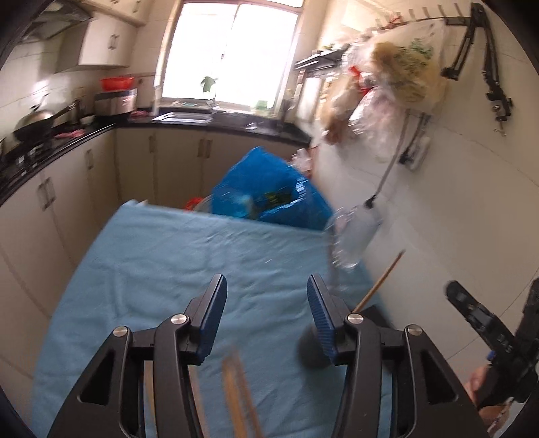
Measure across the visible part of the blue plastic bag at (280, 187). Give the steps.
Real size ≈ 38.1 cm
Endpoints: (222, 178), (321, 194)
Apparent size = sqrt((321 - 222)^2 + (194 - 178)^2) = 100 px
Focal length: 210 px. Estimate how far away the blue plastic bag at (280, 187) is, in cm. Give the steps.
Depth = focal length * real size / apparent size = 210 * 38.1 / 100 = 80.0 cm
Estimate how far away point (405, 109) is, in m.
0.476
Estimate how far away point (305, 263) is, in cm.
48.8
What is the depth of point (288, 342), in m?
0.315
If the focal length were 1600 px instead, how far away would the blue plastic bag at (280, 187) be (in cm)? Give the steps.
Depth = focal length * real size / apparent size = 1600 * 38.1 / 100 = 609.6 cm
